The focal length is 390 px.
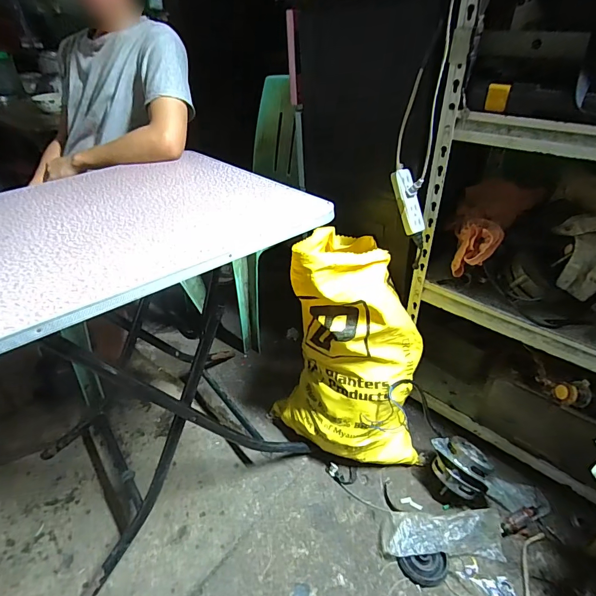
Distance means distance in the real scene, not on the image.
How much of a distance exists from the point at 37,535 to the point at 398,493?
0.84 metres

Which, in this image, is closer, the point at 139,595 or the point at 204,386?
the point at 139,595

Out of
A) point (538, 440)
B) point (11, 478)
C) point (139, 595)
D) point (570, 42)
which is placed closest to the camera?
point (570, 42)

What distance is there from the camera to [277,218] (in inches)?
22.71

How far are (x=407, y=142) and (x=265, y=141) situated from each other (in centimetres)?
78.1

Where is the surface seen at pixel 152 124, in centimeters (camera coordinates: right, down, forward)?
(-33.2, -39.6, 87.9)

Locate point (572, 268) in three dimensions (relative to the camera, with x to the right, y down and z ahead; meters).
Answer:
(0.541, -0.058, 0.758)

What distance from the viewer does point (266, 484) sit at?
0.95 m

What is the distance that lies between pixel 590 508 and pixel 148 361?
128.2 centimetres

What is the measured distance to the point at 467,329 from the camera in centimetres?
108.5

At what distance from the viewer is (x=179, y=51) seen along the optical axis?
91.0cm

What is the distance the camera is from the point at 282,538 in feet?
2.81

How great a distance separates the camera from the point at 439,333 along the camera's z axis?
1.16 metres

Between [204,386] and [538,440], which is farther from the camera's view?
[204,386]

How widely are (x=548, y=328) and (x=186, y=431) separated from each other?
945 millimetres

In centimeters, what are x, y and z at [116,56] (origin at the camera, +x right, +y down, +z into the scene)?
(-44.4, -59.4, 94.5)

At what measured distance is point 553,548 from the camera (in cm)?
83.3

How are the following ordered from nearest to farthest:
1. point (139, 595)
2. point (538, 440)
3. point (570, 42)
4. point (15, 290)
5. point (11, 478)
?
point (15, 290), point (570, 42), point (139, 595), point (538, 440), point (11, 478)

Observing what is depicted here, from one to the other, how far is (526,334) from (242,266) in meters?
0.79

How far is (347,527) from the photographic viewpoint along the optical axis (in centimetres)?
87.9

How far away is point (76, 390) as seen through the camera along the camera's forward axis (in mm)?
1180

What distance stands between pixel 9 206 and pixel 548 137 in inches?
38.03
